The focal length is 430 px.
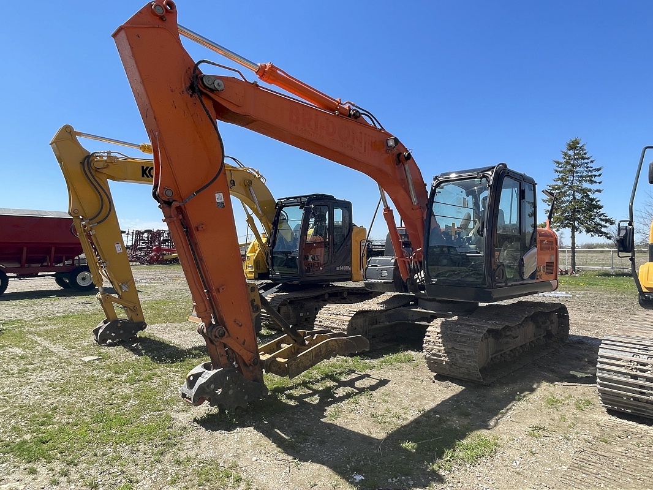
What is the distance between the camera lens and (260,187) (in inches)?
406

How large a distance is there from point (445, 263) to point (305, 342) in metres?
2.48

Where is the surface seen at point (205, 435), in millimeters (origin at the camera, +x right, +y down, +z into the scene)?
(-1202, 1889, 4266)

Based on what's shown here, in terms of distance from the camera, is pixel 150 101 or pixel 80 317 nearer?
pixel 150 101

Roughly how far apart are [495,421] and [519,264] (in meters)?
2.78

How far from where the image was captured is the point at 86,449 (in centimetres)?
400

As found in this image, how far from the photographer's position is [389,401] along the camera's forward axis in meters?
5.20

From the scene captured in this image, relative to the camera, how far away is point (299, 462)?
3764mm

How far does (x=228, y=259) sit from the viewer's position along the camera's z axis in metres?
4.42

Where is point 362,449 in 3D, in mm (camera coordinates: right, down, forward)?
(340, 1906, 4008)

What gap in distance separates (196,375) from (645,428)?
184 inches

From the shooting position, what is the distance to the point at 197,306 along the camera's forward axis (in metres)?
4.33

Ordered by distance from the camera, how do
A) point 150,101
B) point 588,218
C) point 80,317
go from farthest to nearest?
point 588,218 → point 80,317 → point 150,101

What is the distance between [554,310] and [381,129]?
186 inches

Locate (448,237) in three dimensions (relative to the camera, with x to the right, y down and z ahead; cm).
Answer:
(182, -11, 643)

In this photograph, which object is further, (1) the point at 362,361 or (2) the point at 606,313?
(2) the point at 606,313

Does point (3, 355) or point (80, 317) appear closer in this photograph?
point (3, 355)

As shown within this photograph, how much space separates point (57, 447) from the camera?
13.3ft

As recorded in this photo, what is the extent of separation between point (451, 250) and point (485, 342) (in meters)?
1.38

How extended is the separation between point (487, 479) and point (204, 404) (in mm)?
3138

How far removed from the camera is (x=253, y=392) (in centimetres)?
449

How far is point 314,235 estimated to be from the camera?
369 inches

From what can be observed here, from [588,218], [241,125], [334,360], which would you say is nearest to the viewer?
[241,125]
